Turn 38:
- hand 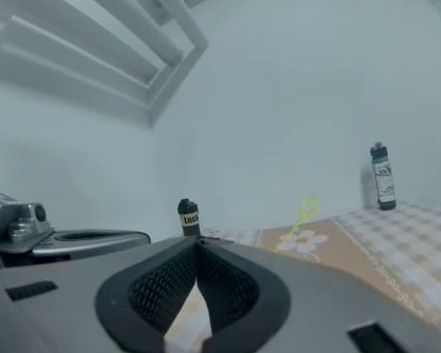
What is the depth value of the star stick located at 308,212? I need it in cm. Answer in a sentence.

The distance between the camera and the star stick located at 308,212 comes out to 70.7 centimeters.

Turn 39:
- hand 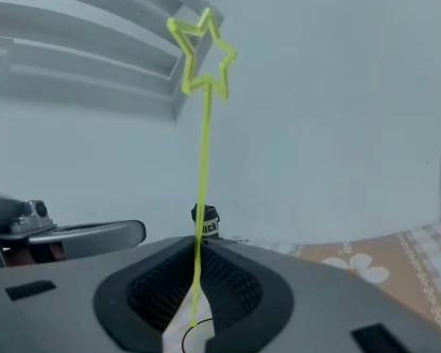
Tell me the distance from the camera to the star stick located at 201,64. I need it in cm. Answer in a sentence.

From the viewpoint of this photo, the star stick located at 201,64 is 77.3 centimeters away.

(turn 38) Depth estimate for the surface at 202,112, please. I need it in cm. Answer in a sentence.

From the lens, the surface at 202,112 is about 85.9 centimeters away.

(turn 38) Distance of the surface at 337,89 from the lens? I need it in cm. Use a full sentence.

The distance between the camera and the surface at 337,89 comes out to 63.9 centimeters.

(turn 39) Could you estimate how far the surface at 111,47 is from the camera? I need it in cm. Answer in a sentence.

The picture puts the surface at 111,47 at a depth of 62.5 centimeters.

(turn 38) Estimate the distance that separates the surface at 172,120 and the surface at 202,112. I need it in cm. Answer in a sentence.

As the crow flies, the surface at 172,120 to the surface at 202,112 is 20.7 centimeters.

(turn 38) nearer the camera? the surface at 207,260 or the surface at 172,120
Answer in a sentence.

From the camera's viewpoint, the closer of the surface at 207,260 and the surface at 172,120 is the surface at 207,260.

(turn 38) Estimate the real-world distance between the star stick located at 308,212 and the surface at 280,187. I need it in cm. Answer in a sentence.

distance from the star stick located at 308,212 to the surface at 280,187 is roughly 17.0 centimeters

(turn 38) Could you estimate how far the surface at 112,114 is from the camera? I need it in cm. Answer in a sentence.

By my estimate, the surface at 112,114 is 72.2 centimeters from the camera.

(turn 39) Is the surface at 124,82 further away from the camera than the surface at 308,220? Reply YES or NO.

YES

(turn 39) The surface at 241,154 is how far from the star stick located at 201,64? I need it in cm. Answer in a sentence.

From the star stick located at 201,64 to the surface at 241,154 it is 58.1 centimeters.

